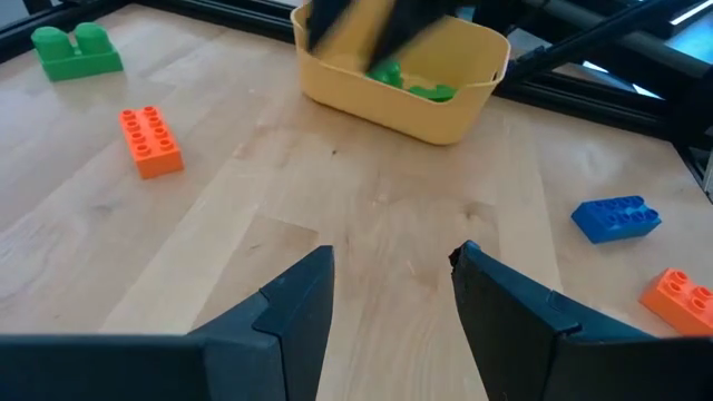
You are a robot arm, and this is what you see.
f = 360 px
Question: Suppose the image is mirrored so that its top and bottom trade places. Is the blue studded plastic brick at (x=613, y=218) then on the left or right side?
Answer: right

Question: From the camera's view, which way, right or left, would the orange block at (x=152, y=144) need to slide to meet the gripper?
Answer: right

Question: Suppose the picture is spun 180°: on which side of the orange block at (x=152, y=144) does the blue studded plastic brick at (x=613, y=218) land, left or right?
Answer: left

